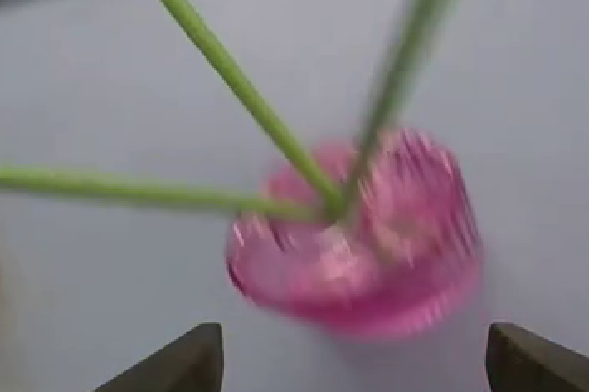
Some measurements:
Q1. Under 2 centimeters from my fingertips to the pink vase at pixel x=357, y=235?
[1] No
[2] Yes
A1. [1] No

